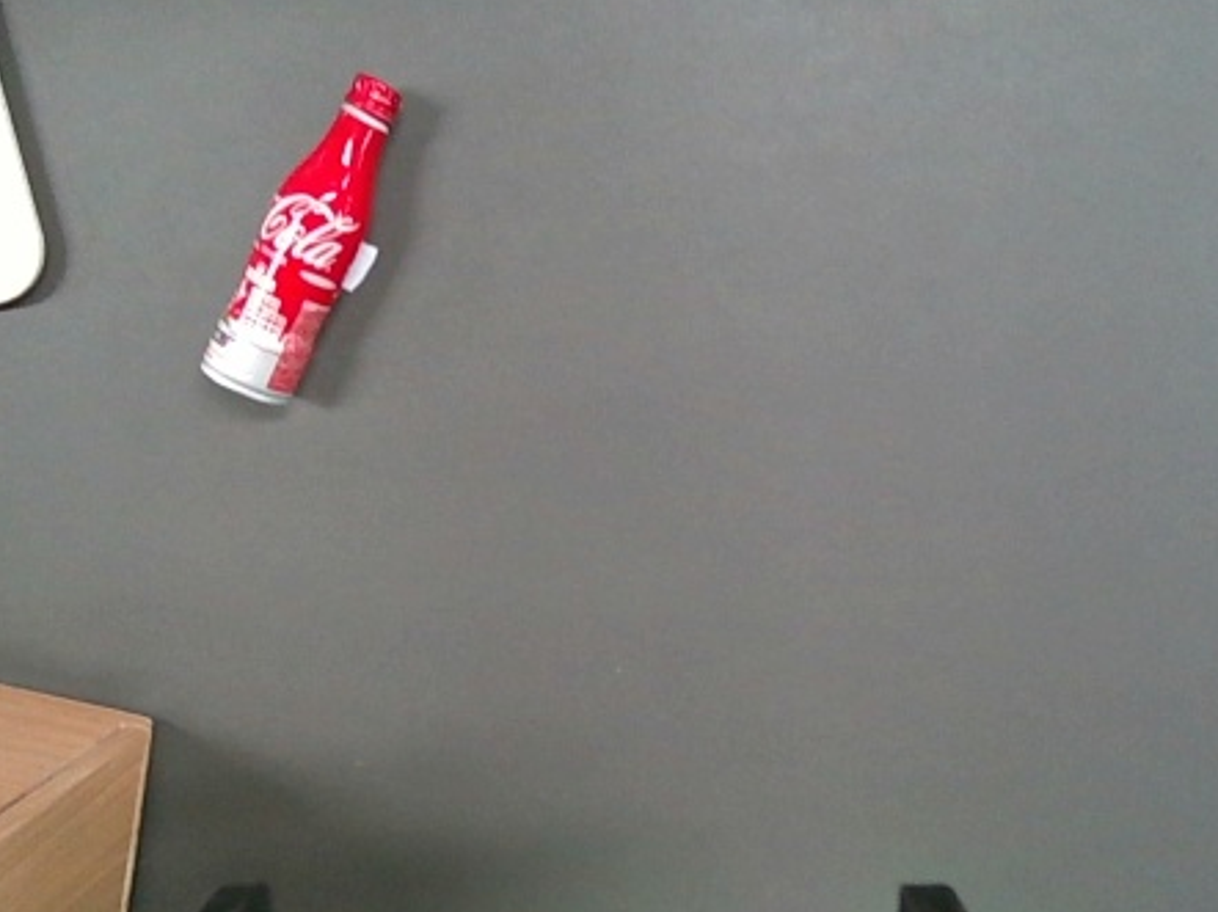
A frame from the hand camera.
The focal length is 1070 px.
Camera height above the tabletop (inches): 25
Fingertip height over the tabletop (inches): 20
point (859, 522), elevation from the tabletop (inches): 0
